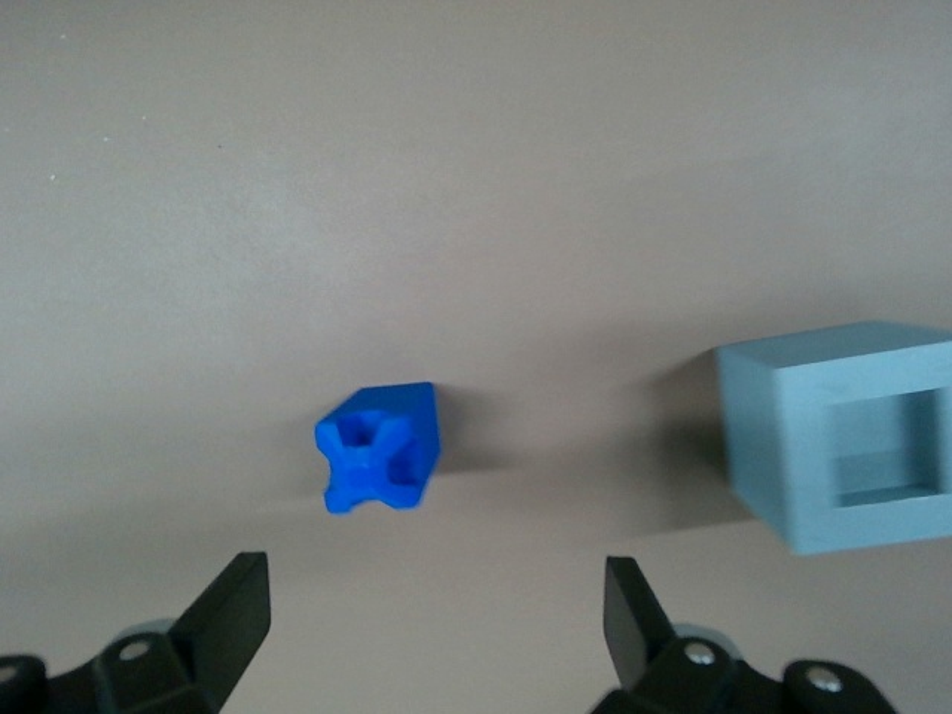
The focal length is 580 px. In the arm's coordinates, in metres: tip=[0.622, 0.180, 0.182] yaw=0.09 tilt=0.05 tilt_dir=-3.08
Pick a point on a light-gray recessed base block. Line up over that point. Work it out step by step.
Light-gray recessed base block: pixel (841, 441)
Spot straight below the gripper: (484, 408)
Offset right in the image ~ 0.171 m
Offset up in the image ~ -0.004 m
Image right, in the arm's axes = (cos(yaw), sin(yaw)) = (cos(0.09), sin(0.09)) = (0.996, 0.090)
Image up, in the arm's axes = (-sin(yaw), cos(yaw)) = (-0.090, 0.996)
Move = offset right * image right + offset up * image up = 0.171 * (0.996, 0.090) + (-0.004) * (-0.090, 0.996) = (0.171, 0.011) m
Target = tip + move = (0.622, 0.180) + (0.171, 0.011) = (0.793, 0.191) m
Distance to move = sqrt(0.171**2 + 0.011**2) = 0.171 m
Lined up before moving (within 0.02 m)? 0.171 >= 0.02, so no
